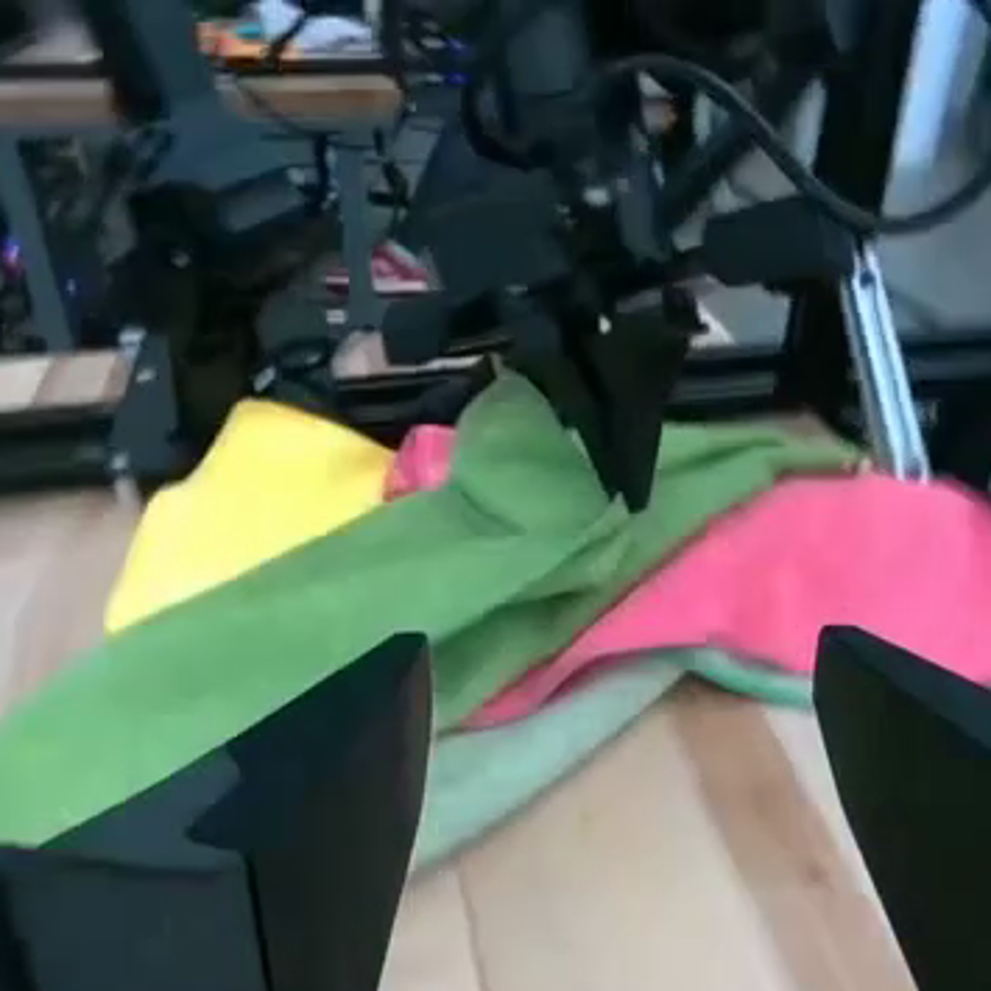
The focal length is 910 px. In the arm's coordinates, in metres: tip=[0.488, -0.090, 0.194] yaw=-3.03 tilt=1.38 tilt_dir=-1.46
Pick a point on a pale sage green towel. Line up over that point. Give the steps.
Pale sage green towel: at (556, 755)
Going straight down, the gripper lands: below the picture
Gap right in the picture ≈ -0.006 m
Gap up in the picture ≈ 0.158 m
Picture right, in the arm's axes = (cos(yaw), sin(yaw)) = (cos(-3.03), sin(-3.03)) = (-0.994, -0.111)
Picture up, in the arm's axes = (-sin(yaw), cos(yaw)) = (0.111, -0.994)
Move = gap right × picture right + gap up × picture up = -0.006 × (-0.994, -0.111) + 0.158 × (0.111, -0.994) = (0.024, -0.156) m
New position = tip + move = (0.488, -0.090) + (0.024, -0.156) = (0.512, -0.246) m
Length of the move = √(0.024² + (-0.156)²) = 0.158 m
Lined up already (within 0.02 m)? 0.158 ≥ 0.02, so no
